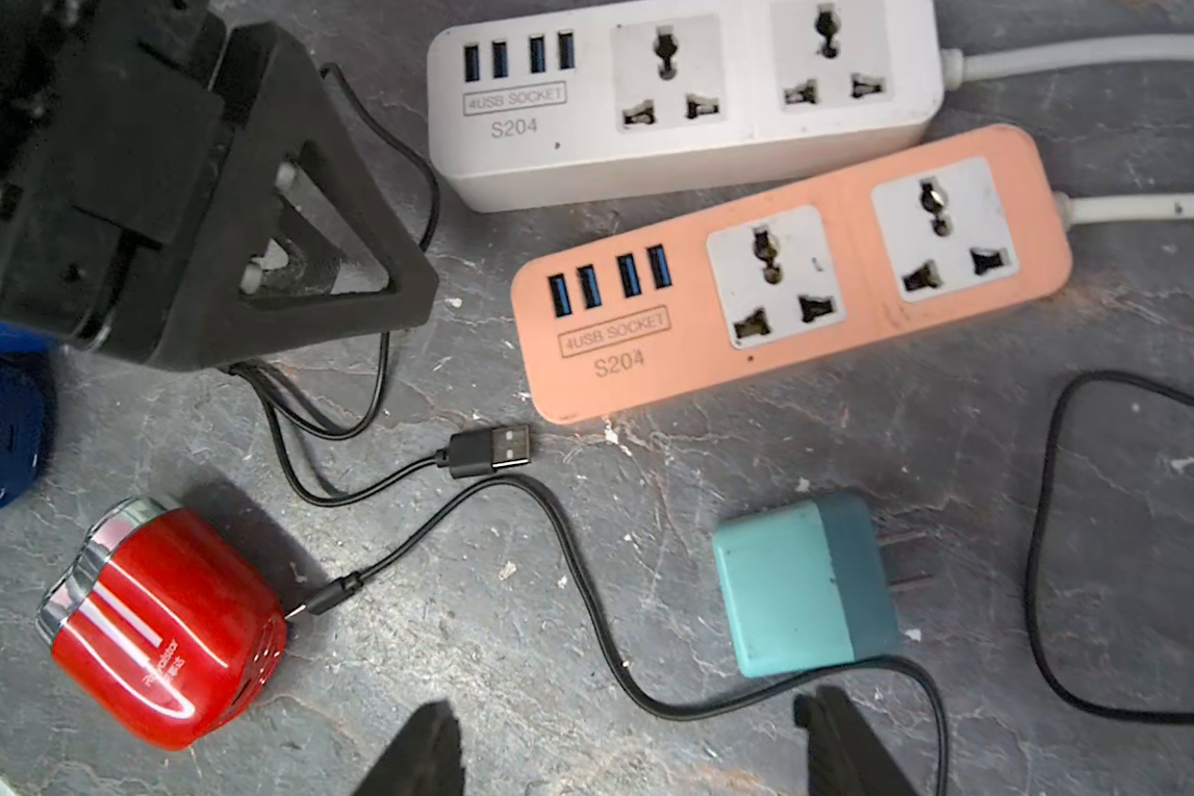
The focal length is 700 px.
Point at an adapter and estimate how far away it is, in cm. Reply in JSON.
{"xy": [769, 81], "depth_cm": 21.3}
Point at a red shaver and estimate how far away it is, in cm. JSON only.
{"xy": [166, 627], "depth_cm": 21.2}
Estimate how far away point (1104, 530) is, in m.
0.214
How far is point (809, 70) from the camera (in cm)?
21.2
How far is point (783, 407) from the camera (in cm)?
23.1
